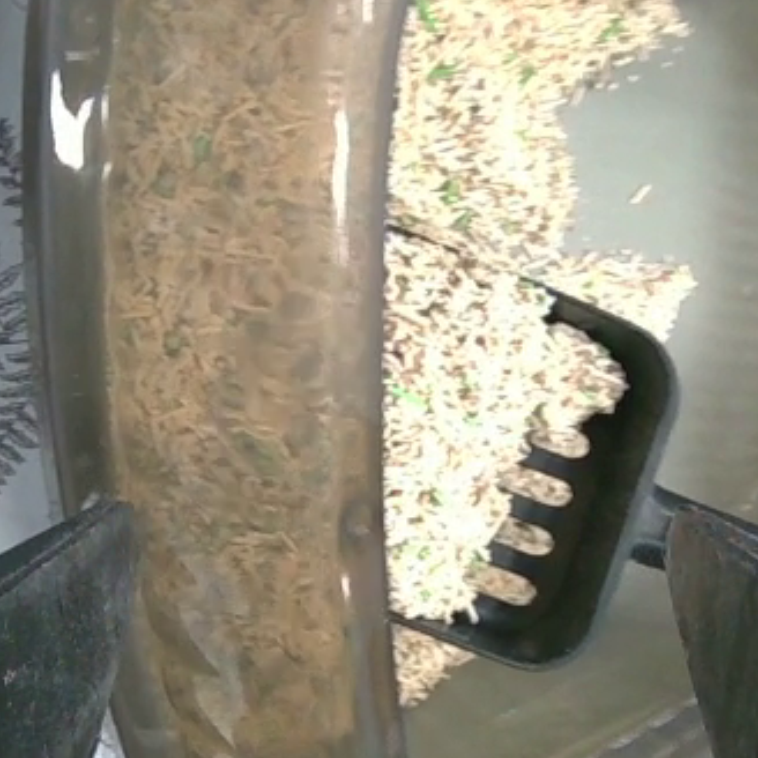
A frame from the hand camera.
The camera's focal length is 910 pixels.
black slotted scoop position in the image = (581, 479)
